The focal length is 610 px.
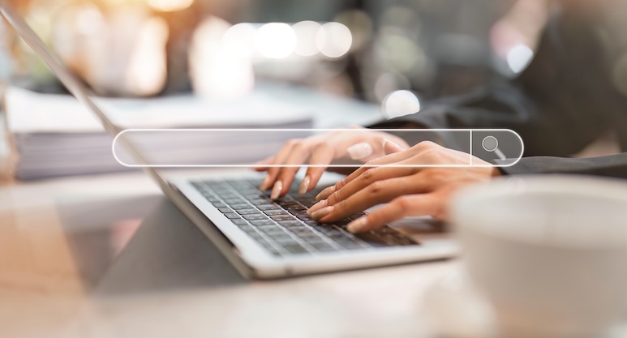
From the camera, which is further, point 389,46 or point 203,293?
point 389,46

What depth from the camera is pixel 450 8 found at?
2250mm

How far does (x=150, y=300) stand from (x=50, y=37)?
3.49 ft

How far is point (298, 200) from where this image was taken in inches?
20.5

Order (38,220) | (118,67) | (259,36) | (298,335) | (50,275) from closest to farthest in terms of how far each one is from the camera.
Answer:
(298,335), (50,275), (38,220), (118,67), (259,36)

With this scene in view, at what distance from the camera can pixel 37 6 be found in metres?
1.47

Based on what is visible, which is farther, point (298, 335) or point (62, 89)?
point (62, 89)

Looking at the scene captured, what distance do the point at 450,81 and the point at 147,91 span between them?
1403mm

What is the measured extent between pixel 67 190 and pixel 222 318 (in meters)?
0.42

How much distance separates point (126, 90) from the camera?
1018 mm

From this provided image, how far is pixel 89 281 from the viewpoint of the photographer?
408mm

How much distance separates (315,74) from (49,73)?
43.8 inches

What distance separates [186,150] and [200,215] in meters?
0.23

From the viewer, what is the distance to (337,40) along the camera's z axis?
2285 mm

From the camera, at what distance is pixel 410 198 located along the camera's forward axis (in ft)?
1.48

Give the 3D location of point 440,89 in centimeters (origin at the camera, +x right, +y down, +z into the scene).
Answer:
(46, -29, 219)

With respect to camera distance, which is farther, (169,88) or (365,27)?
(365,27)

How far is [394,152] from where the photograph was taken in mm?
471

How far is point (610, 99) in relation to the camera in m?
0.89

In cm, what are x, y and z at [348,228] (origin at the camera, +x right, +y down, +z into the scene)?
(3, 4, 45)

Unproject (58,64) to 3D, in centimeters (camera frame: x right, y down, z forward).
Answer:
(-21, -9, 49)

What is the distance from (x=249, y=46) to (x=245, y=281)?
196cm

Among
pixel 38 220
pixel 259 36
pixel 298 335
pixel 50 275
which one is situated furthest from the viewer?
pixel 259 36
